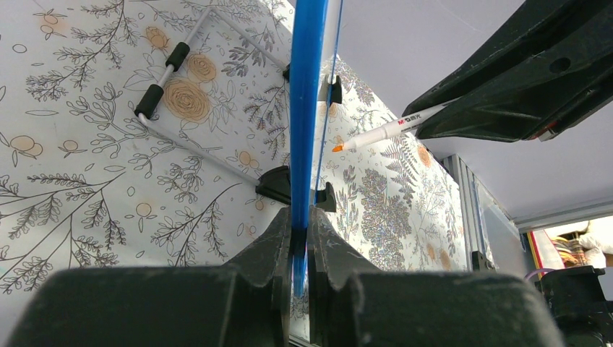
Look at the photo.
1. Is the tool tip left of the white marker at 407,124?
Yes.
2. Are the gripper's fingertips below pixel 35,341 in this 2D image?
No.
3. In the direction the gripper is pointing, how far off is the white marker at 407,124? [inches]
2.6 inches.
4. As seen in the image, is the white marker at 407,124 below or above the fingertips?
Above.
